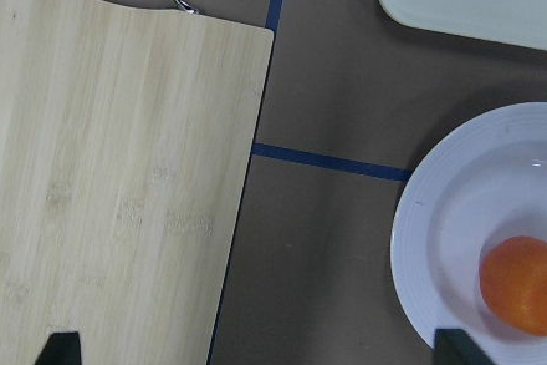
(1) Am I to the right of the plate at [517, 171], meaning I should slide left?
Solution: No
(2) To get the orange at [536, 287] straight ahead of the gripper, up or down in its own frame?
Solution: Down
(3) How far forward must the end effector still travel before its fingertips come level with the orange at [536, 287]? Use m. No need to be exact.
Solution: 0.26 m
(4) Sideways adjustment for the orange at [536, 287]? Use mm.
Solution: 227 mm right
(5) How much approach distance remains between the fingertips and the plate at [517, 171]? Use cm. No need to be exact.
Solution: 31 cm
